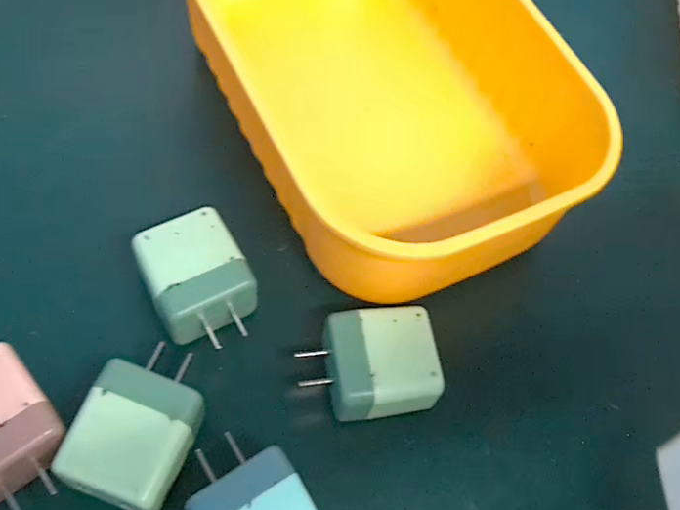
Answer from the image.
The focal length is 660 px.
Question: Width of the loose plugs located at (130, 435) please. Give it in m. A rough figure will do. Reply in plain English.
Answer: To fit around the loose plugs located at (130, 435), the fingers should spread 0.04 m.

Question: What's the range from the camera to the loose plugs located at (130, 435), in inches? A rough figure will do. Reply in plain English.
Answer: The distance between the lens and the loose plugs located at (130, 435) is 10 in.

